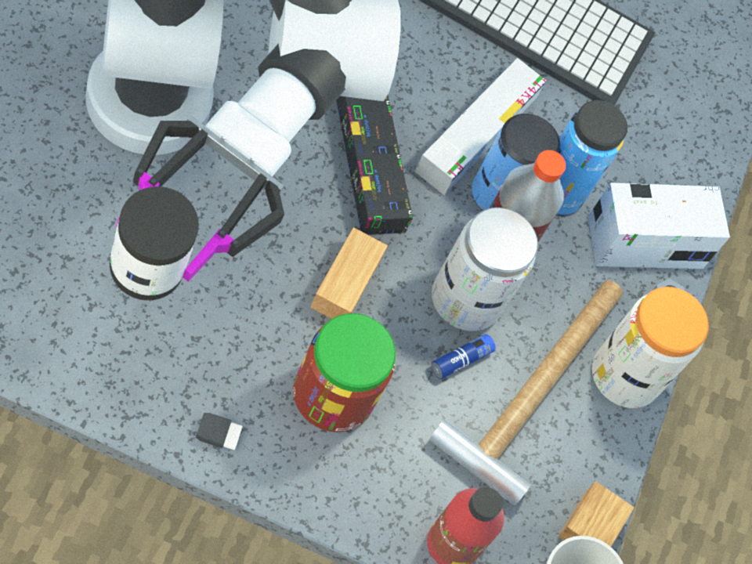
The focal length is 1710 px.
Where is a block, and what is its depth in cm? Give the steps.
Location: (348, 275)
Edges: (326, 316), (370, 236)
Size in the image = sqrt((370 - 326)^2 + (316 - 236)^2) = 91 px
Physical size: about 9.9 cm
Depth = focal length * physical size / size in the image = 1710 * 9.9 / 91 = 186.0 cm
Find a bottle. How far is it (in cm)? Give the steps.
Location: (466, 526)
Edges: (445, 509), (489, 544)
Size in the image = sqrt((489 - 445)^2 + (544 - 509)^2) = 56 px
Physical size: about 5.3 cm
Depth = focal length * physical size / size in the image = 1710 * 5.3 / 56 = 161.8 cm
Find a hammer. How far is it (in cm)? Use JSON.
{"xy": [525, 403], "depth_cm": 177.0}
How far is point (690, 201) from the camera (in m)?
1.870
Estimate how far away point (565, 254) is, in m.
1.895
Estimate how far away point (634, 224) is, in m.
1.840
